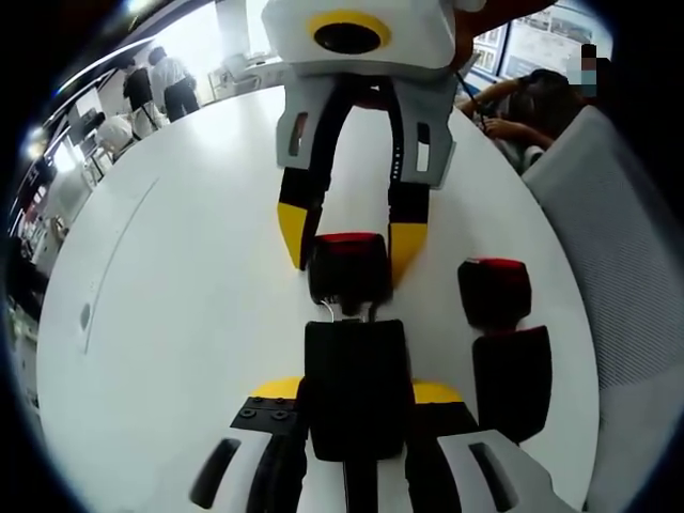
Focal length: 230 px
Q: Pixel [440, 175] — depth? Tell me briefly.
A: Roughly 10.8 centimetres from the viewpoint.
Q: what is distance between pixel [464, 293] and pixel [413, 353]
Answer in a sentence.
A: I get 5.4 centimetres.
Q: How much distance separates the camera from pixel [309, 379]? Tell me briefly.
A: Somewhere near 9.5 centimetres.
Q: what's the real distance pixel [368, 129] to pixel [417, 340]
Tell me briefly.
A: Approximately 28.0 centimetres.
